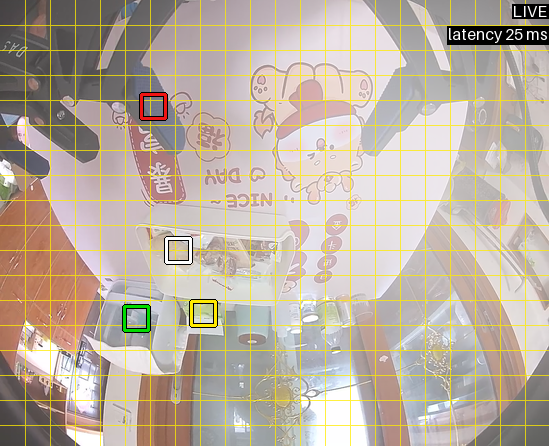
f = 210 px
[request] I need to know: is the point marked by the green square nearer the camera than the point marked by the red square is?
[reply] no
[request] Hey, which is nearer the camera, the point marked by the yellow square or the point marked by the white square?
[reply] The point marked by the white square is nearer.
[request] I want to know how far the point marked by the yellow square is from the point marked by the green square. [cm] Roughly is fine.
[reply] 22cm
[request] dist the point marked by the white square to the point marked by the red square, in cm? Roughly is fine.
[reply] 36cm
